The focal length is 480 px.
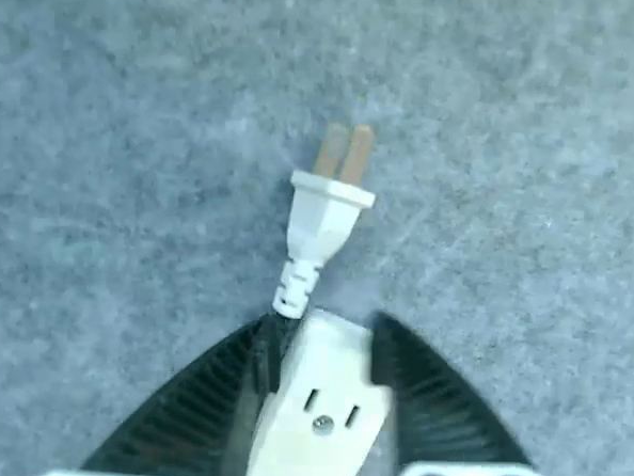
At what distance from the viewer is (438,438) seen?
8.6 centimetres

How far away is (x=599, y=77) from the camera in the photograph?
5.41 inches

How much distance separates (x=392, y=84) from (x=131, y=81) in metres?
0.07

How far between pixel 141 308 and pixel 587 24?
0.15m

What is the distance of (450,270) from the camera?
0.464 feet

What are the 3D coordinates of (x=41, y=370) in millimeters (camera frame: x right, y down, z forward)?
(-80, 39, 141)

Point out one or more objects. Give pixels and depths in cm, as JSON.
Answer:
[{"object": "white socket", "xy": [317, 414], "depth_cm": 12.5}]

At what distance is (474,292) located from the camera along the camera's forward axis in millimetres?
142

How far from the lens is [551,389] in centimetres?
14.5

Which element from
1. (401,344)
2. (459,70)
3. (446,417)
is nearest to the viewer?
(446,417)

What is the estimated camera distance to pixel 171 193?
0.14 metres

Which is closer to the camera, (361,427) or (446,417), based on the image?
(446,417)

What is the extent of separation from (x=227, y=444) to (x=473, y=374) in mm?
86

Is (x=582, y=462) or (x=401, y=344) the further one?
(x=582, y=462)

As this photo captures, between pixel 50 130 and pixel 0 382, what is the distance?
7.4 centimetres

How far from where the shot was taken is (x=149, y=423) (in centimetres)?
8.8

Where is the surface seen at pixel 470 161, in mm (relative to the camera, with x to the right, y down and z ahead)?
(44, -22, 139)

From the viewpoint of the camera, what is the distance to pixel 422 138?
0.14 metres
